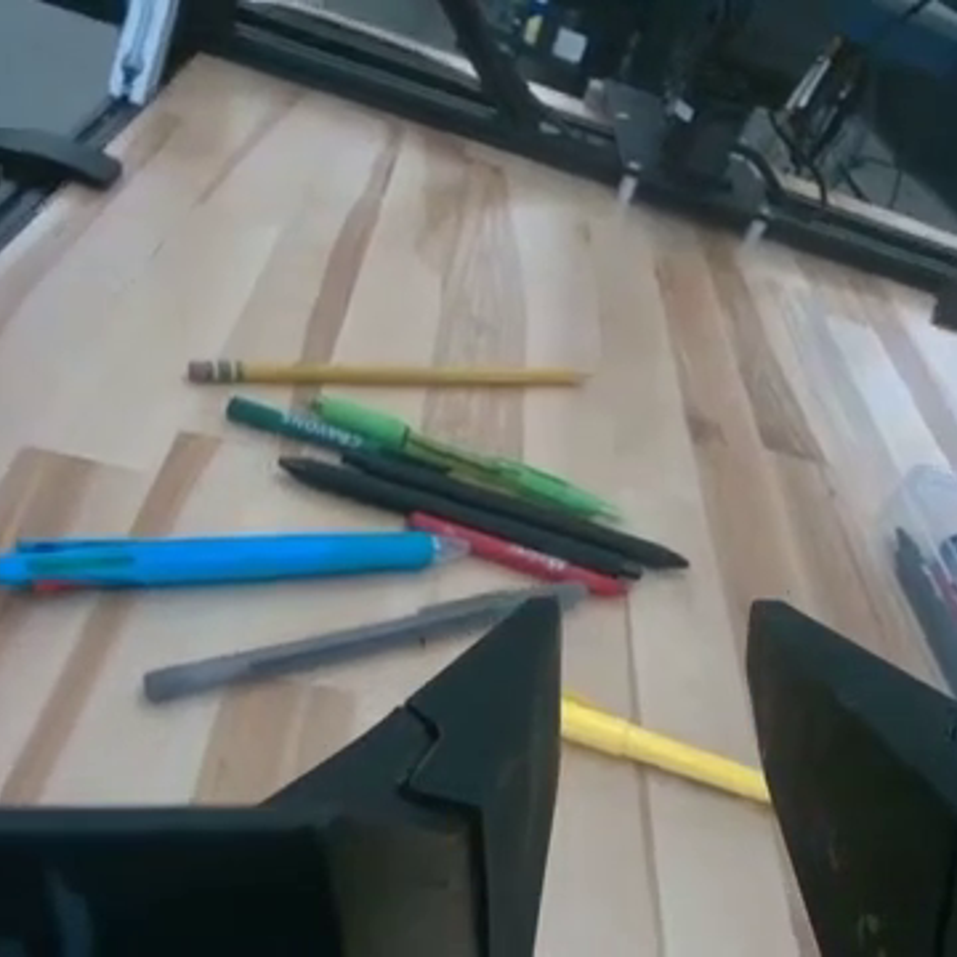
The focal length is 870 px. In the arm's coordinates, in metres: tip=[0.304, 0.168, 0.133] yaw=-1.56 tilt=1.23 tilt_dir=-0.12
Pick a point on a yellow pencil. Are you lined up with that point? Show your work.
Yellow pencil: pixel (211, 370)
Where the gripper would land if lowered straight down: below the image
Gap right in the image ≈ -0.112 m
Gap up in the image ≈ 0.220 m
Image right, in the arm's axes = (cos(yaw), sin(yaw)) = (cos(-1.56), sin(-1.56)) = (0.011, -1.000)
Image up, in the arm's axes = (-sin(yaw), cos(yaw)) = (1.000, 0.011)
Move = gap right · image right + gap up · image up = -0.112 · (0.011, -1.000) + 0.220 · (1.000, 0.011) = (0.219, 0.114) m
Target = tip + move = (0.304, 0.168) + (0.219, 0.114) = (0.523, 0.282) m
Distance to move = √(0.219² + 0.114²) = 0.247 m
Lined up (within 0.02 m)? 0.247 ≥ 0.02, so no
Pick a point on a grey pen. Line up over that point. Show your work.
Grey pen: pixel (442, 620)
Where the gripper would land if lowered straight down: below the image
Gap right in the image ≈ -0.004 m
Gap up in the image ≈ 0.121 m
Image right, in the arm's axes = (cos(yaw), sin(yaw)) = (cos(-1.56), sin(-1.56)) = (0.011, -1.000)
Image up, in the arm's axes = (-sin(yaw), cos(yaw)) = (1.000, 0.011)
Move = gap right · image right + gap up · image up = -0.004 · (0.011, -1.000) + 0.121 · (1.000, 0.011) = (0.121, 0.005) m
Target = tip + move = (0.304, 0.168) + (0.121, 0.005) = (0.425, 0.173) m
Distance to move = √(0.121² + 0.005²) = 0.121 m
Lined up already (within 0.02 m)? 0.121 ≥ 0.02, so no
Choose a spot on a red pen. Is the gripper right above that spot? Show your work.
Red pen: pixel (495, 548)
Where the gripper would land if lowered straight down: below the image
Gap right in the image ≈ 0.012 m
Gap up in the image ≈ 0.157 m
Image right, in the arm's axes = (cos(yaw), sin(yaw)) = (cos(-1.56), sin(-1.56)) = (0.011, -1.000)
Image up, in the arm's axes = (-sin(yaw), cos(yaw)) = (1.000, 0.011)
Move = gap right · image right + gap up · image up = 0.012 · (0.011, -1.000) + 0.157 · (1.000, 0.011) = (0.157, -0.010) m
Target = tip + move = (0.304, 0.168) + (0.157, -0.010) = (0.461, 0.158) m
Distance to move = √(0.157² + (-0.010)²) = 0.157 m
Lined up (within 0.02 m)? 0.157 ≥ 0.02, so no
